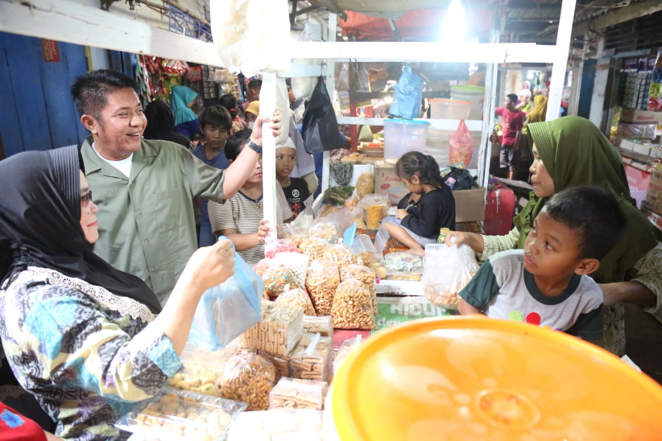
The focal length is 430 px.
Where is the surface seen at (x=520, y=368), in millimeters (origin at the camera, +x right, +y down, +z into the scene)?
(287, 224, 650)

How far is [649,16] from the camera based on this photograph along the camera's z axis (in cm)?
738

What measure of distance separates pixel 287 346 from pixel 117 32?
115 centimetres

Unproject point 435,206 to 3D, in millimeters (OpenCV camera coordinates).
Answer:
(771, -107, 3156)

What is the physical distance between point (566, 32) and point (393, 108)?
7.18 feet

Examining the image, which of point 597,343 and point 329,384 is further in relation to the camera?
point 597,343

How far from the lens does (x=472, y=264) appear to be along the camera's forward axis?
2074 millimetres

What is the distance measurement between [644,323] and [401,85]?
2.72m

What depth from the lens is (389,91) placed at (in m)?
5.82

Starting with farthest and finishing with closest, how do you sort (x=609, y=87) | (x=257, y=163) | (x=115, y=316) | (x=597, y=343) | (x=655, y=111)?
(x=609, y=87), (x=655, y=111), (x=257, y=163), (x=597, y=343), (x=115, y=316)

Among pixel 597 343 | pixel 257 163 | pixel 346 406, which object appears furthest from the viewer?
pixel 257 163

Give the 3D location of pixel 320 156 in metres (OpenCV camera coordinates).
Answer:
(-0.13, -0.79, 5.29)

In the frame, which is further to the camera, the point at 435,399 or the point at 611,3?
the point at 611,3

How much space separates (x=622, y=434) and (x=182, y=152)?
2157 millimetres

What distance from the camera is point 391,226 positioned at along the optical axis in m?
3.15

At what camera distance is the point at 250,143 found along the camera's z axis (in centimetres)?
222

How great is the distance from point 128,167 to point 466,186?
295 centimetres

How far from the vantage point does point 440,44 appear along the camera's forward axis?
2.07m

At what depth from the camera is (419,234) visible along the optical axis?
3174mm

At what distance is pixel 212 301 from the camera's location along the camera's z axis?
1210 millimetres

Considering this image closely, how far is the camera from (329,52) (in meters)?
2.09

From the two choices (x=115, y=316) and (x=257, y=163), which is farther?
(x=257, y=163)

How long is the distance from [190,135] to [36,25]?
16.0 feet
